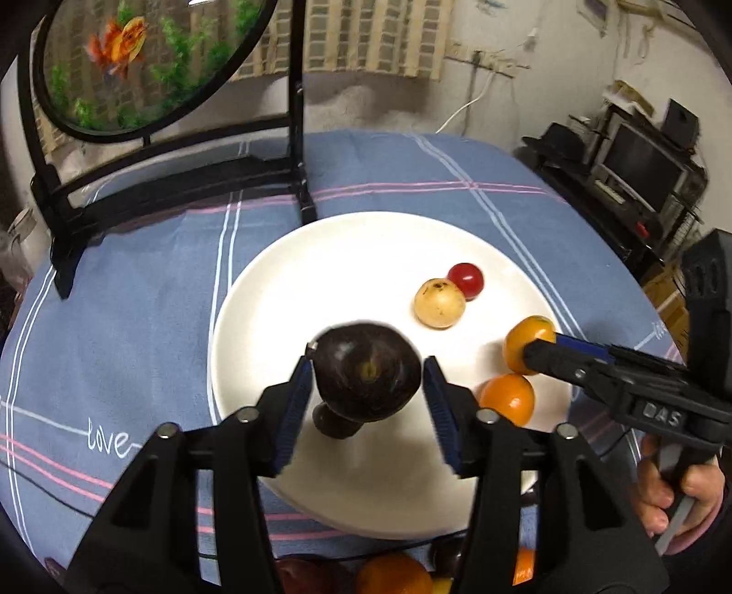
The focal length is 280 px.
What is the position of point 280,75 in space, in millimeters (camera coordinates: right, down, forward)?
(-268, -672, 659)

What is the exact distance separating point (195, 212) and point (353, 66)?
0.709m

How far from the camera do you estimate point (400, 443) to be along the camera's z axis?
15.5 centimetres

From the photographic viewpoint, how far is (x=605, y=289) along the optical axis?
0.841 feet

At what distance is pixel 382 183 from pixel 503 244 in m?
0.164

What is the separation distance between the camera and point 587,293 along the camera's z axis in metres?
0.249

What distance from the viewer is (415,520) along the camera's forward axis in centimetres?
10.8

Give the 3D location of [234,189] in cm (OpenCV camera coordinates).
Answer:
(-15.2, -11.5, 28.4)

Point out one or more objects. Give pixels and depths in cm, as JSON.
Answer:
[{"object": "white plate", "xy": [343, 265], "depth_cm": 23.6}, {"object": "smaller plum", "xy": [336, 425], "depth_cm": 13.8}, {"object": "pale yellow fruit", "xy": [439, 304], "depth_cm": 19.0}, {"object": "dark plum", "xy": [366, 375], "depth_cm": 10.2}]

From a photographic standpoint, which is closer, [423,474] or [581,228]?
[423,474]

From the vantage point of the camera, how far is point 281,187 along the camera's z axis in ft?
1.101

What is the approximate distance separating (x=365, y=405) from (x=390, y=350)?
0.94 inches

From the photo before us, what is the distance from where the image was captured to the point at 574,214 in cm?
37.0

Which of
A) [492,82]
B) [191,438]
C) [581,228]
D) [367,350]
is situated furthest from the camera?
[492,82]

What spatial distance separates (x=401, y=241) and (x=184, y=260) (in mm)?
215

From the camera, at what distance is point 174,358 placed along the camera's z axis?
171 millimetres

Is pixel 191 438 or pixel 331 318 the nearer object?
pixel 191 438

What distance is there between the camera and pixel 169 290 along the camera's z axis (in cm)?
21.1
